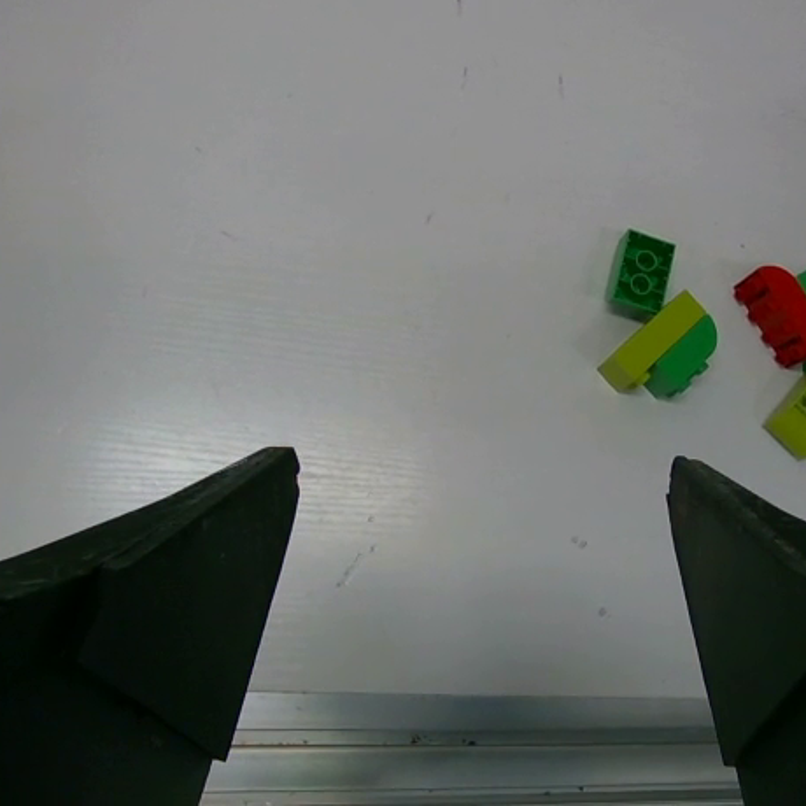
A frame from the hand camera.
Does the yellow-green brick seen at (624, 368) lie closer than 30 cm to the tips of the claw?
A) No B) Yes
B)
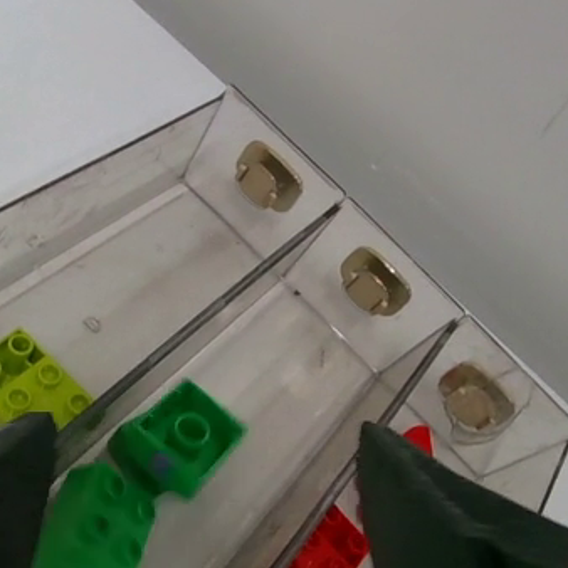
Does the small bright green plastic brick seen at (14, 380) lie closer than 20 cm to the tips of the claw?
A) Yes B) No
A)
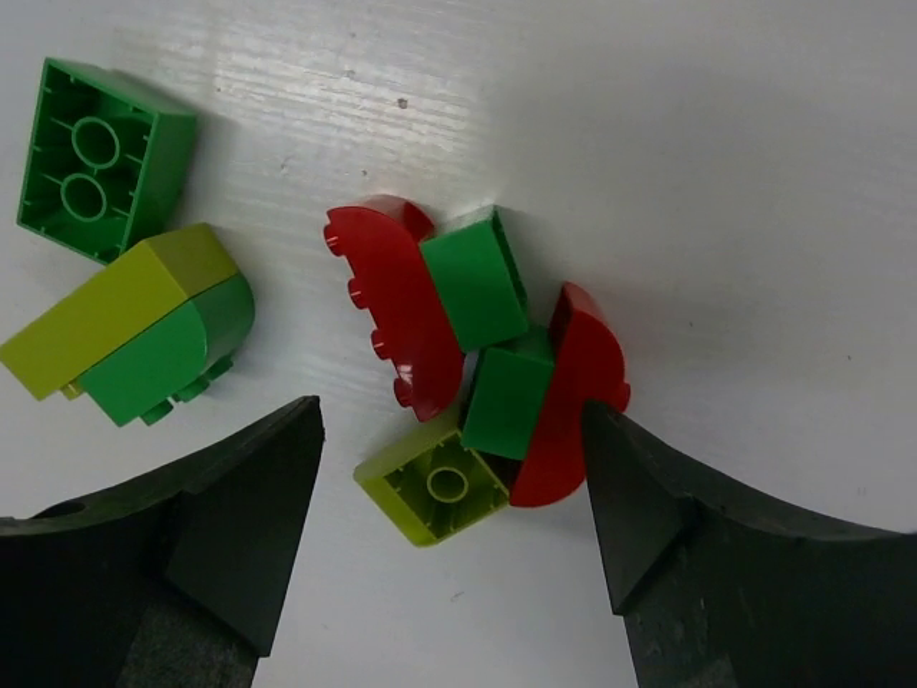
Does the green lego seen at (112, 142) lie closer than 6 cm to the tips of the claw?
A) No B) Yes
A)
